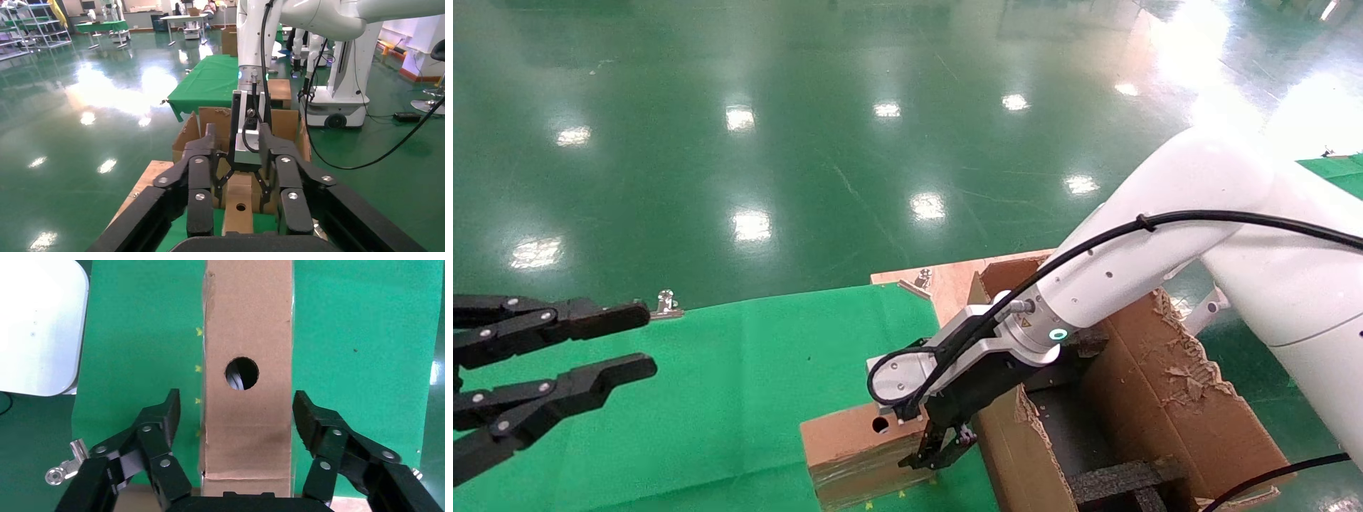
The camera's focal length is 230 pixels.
1. What distance is the surface at (415, 382) from the camera at? Measure in inches.
15.9
2. is the surface at (327, 350) further away than 36 inches from cam
(Y/N)
N
3. distance camera the surface at (358, 366)
Measure in inches.
15.7
